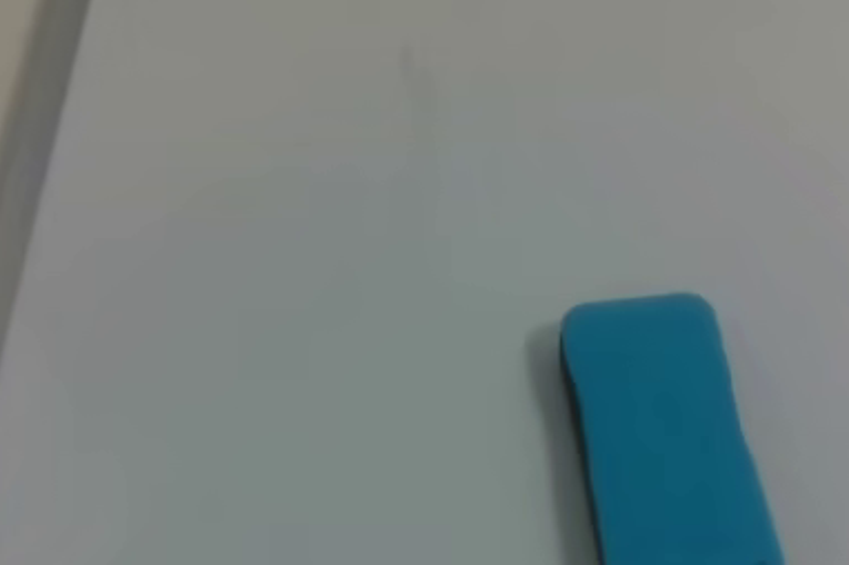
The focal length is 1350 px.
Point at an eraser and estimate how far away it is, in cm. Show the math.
Position in the image: (667, 457)
Opposite edges: (583, 474), (747, 443)
Span in the image = √((747 - 583)² + (474 - 443)²) = 167 px
Real span ≈ 4.7 cm
Depth = focal length · real span / span in the image = 1350 · 4.7 / 167 = 38.0 cm
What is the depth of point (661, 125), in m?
0.454
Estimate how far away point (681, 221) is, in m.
0.437
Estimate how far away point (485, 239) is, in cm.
43.9
